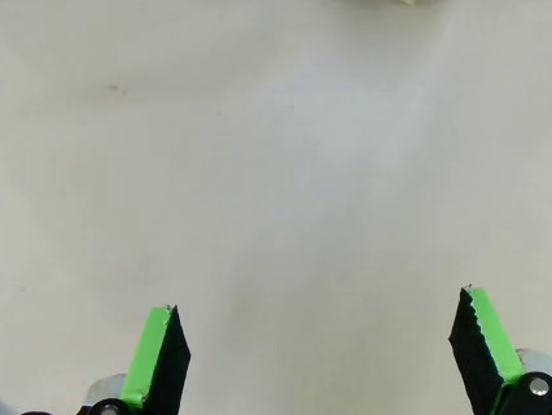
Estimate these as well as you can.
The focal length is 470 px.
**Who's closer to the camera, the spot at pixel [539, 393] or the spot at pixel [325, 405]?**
The spot at pixel [539, 393].

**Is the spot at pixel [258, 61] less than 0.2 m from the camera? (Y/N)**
N

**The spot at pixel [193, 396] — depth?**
The depth is 0.36 m.

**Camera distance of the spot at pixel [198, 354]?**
Estimated at 0.36 m.

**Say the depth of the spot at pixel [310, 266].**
Looks like 0.35 m.

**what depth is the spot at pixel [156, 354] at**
I'd estimate 0.12 m.

